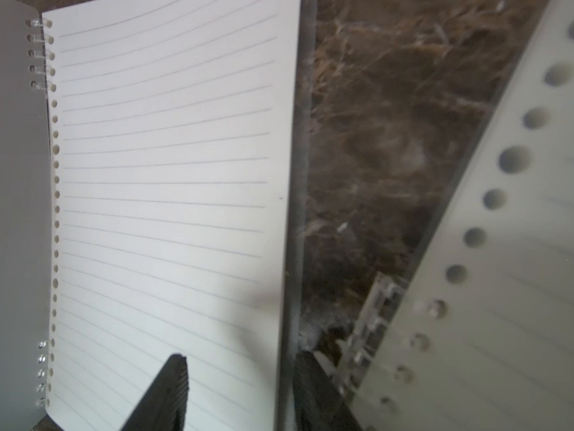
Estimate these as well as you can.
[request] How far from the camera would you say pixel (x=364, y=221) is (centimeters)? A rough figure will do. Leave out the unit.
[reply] 10
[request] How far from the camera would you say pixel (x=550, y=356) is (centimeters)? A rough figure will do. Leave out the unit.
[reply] 8
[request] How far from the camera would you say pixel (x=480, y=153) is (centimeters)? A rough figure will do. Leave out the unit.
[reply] 9
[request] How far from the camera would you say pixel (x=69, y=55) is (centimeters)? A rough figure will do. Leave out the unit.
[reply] 17
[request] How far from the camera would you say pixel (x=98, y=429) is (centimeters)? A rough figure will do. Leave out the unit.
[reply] 16
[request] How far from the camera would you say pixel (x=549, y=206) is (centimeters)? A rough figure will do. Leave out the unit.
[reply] 8
